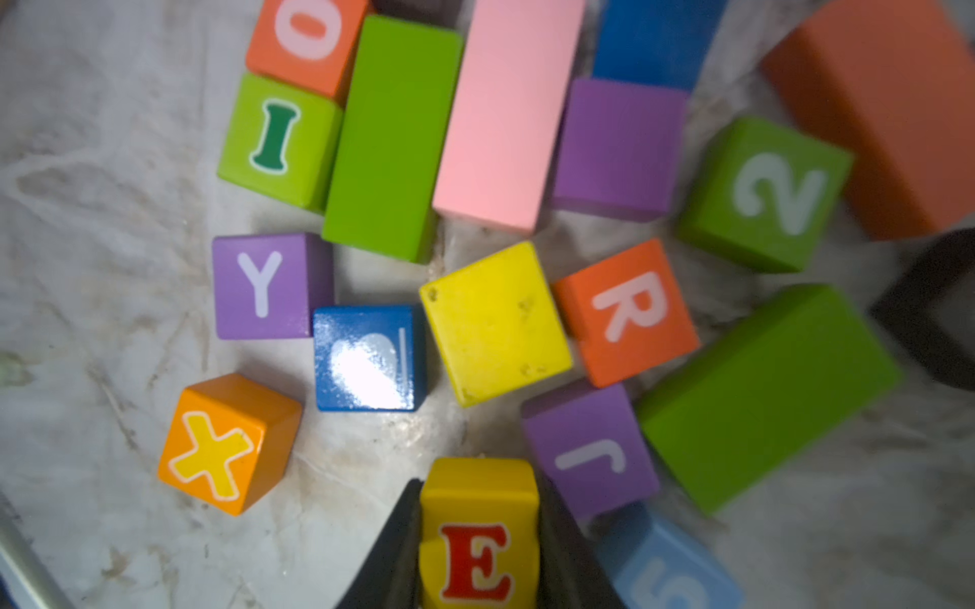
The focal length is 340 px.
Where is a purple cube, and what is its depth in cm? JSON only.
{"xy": [272, 271], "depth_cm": 9.9}
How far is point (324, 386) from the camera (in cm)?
9.9
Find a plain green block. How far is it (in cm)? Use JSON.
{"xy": [800, 364], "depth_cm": 8.8}
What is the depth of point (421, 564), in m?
0.081
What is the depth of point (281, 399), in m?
0.112
